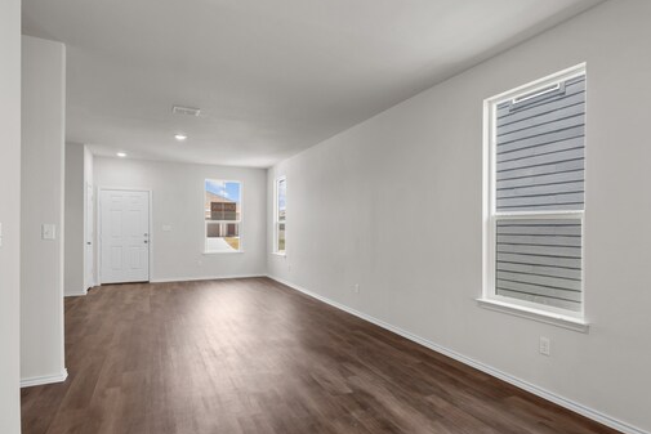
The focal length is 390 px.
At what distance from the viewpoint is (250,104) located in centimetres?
454

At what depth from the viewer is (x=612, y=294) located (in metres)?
2.27

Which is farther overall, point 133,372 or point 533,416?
point 133,372

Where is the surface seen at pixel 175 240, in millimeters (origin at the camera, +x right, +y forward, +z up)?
(-3218, 8620, -501)

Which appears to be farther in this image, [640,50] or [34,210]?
[34,210]

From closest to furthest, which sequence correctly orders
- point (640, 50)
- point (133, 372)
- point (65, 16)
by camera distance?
point (640, 50)
point (65, 16)
point (133, 372)

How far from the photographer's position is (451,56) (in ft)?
10.4

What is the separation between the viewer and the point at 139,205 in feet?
27.4

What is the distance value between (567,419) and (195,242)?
7813 millimetres

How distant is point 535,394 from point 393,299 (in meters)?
1.93

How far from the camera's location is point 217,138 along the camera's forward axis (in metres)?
6.24

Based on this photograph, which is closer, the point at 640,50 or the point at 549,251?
the point at 640,50

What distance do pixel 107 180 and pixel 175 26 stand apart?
6313 mm

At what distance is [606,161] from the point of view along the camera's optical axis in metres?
2.33

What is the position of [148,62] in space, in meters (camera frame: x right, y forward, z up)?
(-1.51, 3.43, 1.33)

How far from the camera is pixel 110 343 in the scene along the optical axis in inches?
164

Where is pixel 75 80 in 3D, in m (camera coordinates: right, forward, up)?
(-2.41, 3.91, 1.32)

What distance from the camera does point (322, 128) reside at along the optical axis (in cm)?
552

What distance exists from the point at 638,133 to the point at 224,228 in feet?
26.7

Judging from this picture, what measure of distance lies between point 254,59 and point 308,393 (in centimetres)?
271

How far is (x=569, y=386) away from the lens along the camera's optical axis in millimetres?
2500

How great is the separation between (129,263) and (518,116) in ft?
25.8

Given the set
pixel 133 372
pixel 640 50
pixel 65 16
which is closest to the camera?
pixel 640 50
